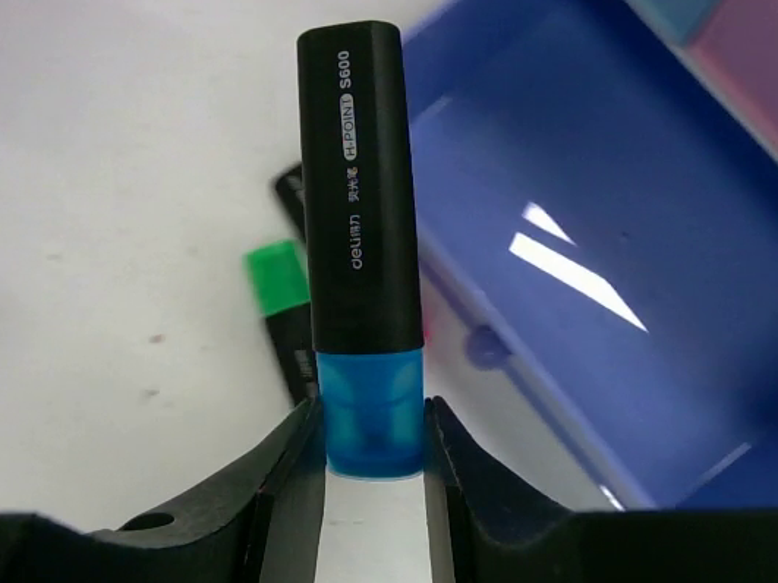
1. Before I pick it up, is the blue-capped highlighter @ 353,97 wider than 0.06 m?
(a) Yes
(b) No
b
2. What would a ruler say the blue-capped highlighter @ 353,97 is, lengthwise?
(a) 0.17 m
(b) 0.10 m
b
